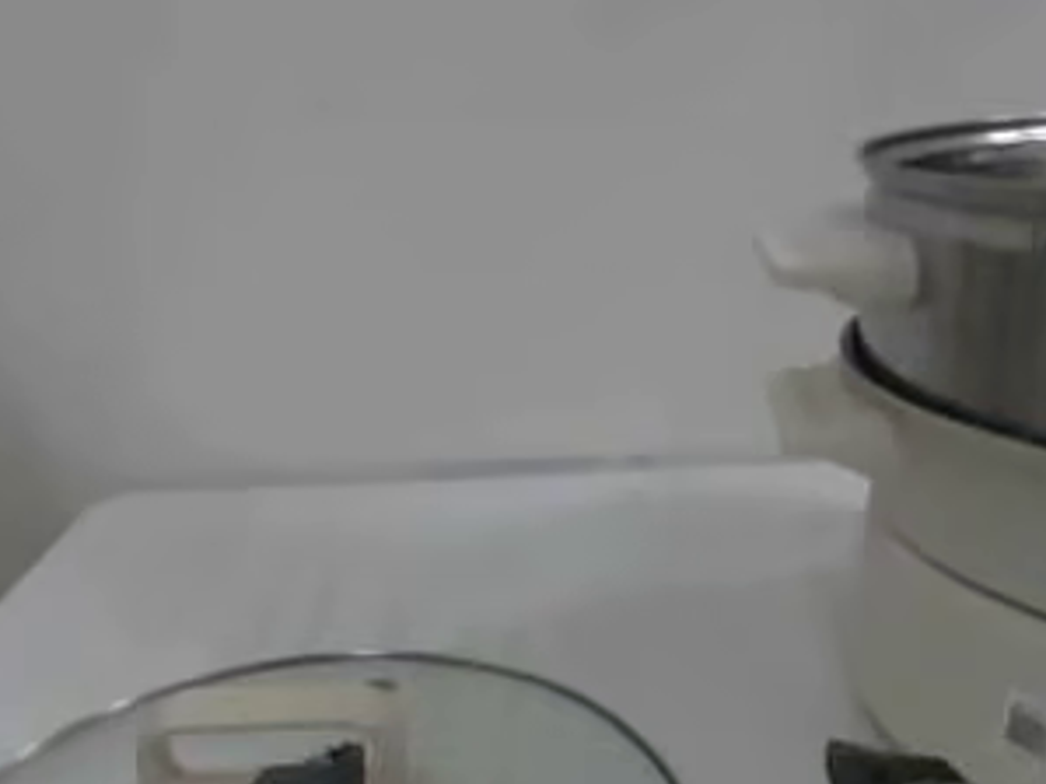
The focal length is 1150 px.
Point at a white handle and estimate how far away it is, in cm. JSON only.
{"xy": [834, 257], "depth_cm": 37.7}
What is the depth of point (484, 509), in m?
0.693
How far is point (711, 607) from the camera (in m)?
0.564
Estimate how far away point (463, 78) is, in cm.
65.7
